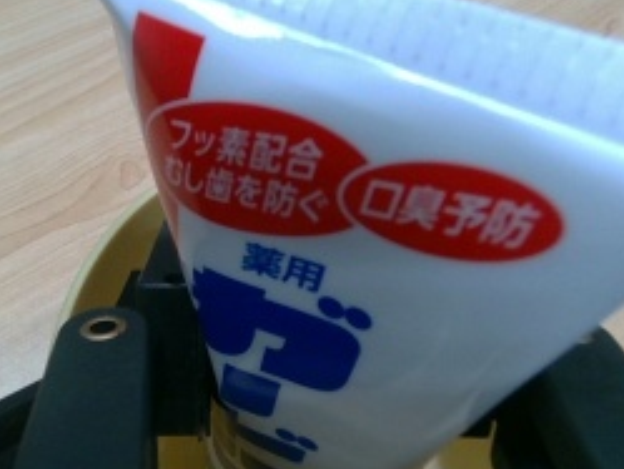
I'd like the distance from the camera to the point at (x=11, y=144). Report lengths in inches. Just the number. 8.9
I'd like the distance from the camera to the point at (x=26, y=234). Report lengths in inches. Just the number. 8.0
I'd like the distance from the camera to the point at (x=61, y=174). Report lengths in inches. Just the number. 8.7
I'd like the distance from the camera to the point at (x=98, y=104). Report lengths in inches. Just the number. 9.5
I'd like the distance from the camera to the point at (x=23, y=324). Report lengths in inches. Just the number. 7.3
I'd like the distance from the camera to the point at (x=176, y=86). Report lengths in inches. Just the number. 1.8
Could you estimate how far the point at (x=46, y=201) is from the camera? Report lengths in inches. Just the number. 8.4
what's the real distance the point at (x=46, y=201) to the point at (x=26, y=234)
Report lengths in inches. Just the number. 0.6
